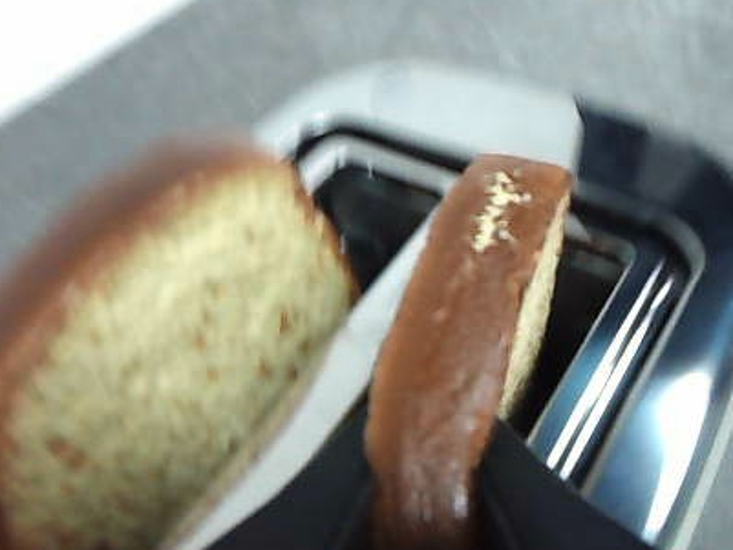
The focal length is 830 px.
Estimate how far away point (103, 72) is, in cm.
61.4
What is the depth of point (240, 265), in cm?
18.9
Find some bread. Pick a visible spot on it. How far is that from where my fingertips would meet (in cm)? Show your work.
Where the fingertips would meet: at (431, 454), depth ≈ 12.3 cm
Bread: at (128, 368), depth ≈ 17.0 cm
Ahead = object depth − fingertip depth = 17.0 − 12.3 = 4.7 cm
Right of the fingertips ≈ -6.1 cm
Down from the fingertips ≈ -0.6 cm
Straight-line distance = √(ahead² + right² + down²) = √(4.7² + (-6.1)² + (-0.6)²) = 7.7 cm
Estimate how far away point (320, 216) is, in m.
0.216
